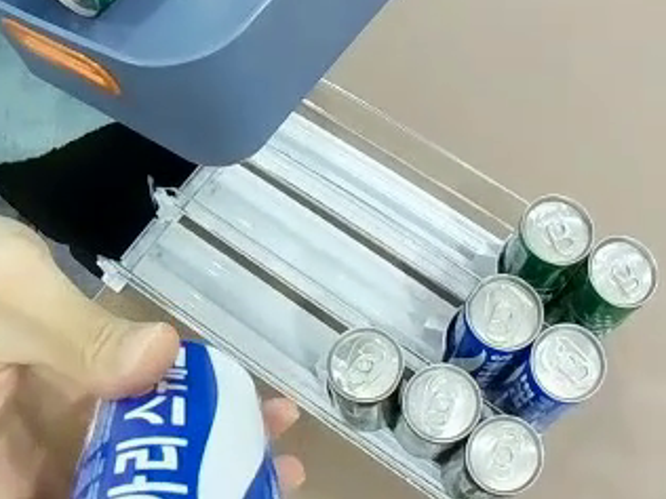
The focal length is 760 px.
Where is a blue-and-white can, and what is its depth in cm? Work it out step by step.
Location: (498, 321)
Opposite edges: (466, 306), (523, 349)
Apparent size = √((523 - 466)² + (349 - 306)²) = 71 px
True size ≈ 4.7 cm
Depth = focal length · true size / apparent size = 760 · 4.7 / 71 = 50.3 cm
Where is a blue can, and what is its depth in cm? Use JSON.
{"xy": [559, 377], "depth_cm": 45.4}
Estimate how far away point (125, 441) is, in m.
0.162
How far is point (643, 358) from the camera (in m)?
0.586
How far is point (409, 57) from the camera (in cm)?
69.5
